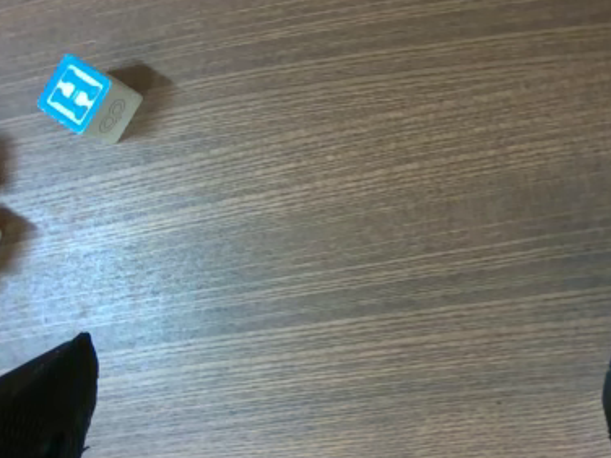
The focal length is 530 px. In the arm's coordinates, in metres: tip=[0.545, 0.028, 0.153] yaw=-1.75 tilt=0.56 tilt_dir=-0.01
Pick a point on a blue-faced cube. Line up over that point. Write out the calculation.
Blue-faced cube: pixel (90, 103)
Where the gripper would land: (387, 289)
Gap right in the image ≈ -0.139 m
Gap up in the image ≈ 0.088 m
Image right, in the arm's axes = (cos(yaw), sin(yaw)) = (cos(-1.75), sin(-1.75)) = (-0.178, -0.984)
Image up, in the arm's axes = (-sin(yaw), cos(yaw)) = (0.984, -0.178)
Move = gap right × image right + gap up × image up = -0.139 × (-0.178, -0.984) + 0.088 × (0.984, -0.178) = (0.111, 0.121) m
New position = tip + move = (0.545, 0.028) + (0.111, 0.121) = (0.656, 0.149) m
Distance to move = √(0.111² + 0.121²) = 0.164 m
Already lined up (within 0.02 m)? 0.164 ≥ 0.02, so no
